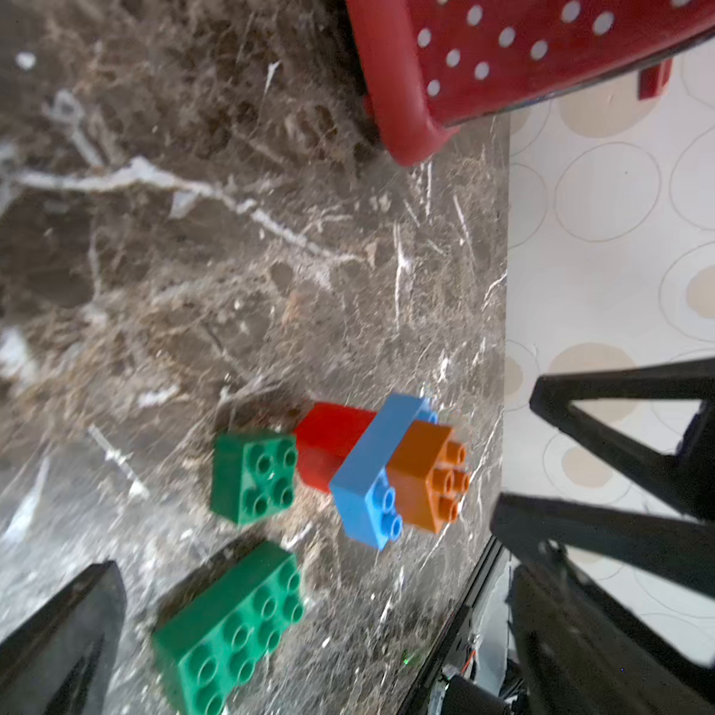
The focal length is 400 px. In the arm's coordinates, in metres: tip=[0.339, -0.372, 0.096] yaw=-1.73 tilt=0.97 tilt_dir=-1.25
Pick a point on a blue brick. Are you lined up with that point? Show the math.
Blue brick: pixel (362, 493)
Where the gripper would land if lowered straight down: (133, 494)
Offset right in the picture: about 0.067 m
Offset up in the picture: about -0.007 m
Picture right, in the arm's axes = (cos(yaw), sin(yaw)) = (cos(-1.73), sin(-1.73)) = (-0.159, -0.987)
Picture up, in the arm's axes = (-sin(yaw), cos(yaw)) = (0.987, -0.159)
Move = offset right * picture right + offset up * picture up = 0.067 * (-0.159, -0.987) + (-0.007) * (0.987, -0.159) = (-0.018, -0.065) m
Target = tip + move = (0.339, -0.372) + (-0.018, -0.065) = (0.321, -0.437) m
Length of the move = sqrt((-0.018)^2 + (-0.065)^2) = 0.067 m
Lined up (within 0.02 m)? 0.067 >= 0.02, so no
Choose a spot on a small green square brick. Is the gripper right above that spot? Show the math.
Small green square brick: pixel (255, 460)
Where the gripper would land if lowered straight down: (133, 494)
Offset right in the picture: about 0.039 m
Offset up in the picture: about 0.006 m
Picture right, in the arm's axes = (cos(yaw), sin(yaw)) = (cos(-1.73), sin(-1.73)) = (-0.159, -0.987)
Picture up, in the arm's axes = (-sin(yaw), cos(yaw)) = (0.987, -0.159)
Move = offset right * picture right + offset up * picture up = 0.039 * (-0.159, -0.987) + 0.006 * (0.987, -0.159) = (0.000, -0.039) m
Target = tip + move = (0.339, -0.372) + (0.000, -0.039) = (0.339, -0.411) m
Length of the move = sqrt(0.000^2 + (-0.039)^2) = 0.039 m
Lined up (within 0.02 m)? 0.039 >= 0.02, so no
